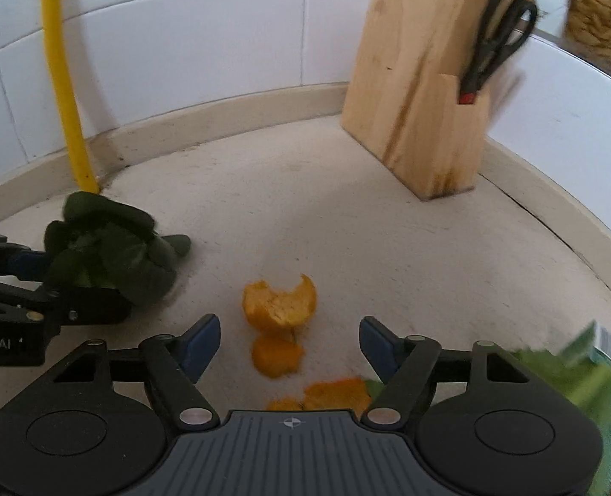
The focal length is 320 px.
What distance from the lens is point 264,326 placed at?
159 mm

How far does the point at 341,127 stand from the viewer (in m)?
0.358

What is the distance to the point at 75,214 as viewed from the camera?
12.7cm

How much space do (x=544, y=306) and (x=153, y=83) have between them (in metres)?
0.399

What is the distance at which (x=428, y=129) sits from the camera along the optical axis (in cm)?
23.1

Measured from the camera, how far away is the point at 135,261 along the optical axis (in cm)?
14.0

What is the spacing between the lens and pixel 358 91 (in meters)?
0.300

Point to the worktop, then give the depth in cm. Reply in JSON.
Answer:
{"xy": [335, 225], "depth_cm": 23.5}

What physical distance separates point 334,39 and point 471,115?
7.95 inches

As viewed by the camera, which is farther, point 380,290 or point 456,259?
point 456,259

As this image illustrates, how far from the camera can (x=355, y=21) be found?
320 millimetres

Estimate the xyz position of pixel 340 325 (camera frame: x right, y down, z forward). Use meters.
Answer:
(0.020, 0.044, 0.176)

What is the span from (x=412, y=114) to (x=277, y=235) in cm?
15.2

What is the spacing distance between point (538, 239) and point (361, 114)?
21.9 centimetres

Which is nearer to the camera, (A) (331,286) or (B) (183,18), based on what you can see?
(A) (331,286)

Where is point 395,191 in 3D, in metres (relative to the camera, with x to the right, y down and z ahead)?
(0.080, -0.050, 0.271)

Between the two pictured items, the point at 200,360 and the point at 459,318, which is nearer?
the point at 200,360

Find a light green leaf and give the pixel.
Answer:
[566, 370]

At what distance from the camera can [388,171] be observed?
11.59 inches

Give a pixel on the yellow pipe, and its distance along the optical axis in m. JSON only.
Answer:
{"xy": [60, 84], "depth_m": 0.186}
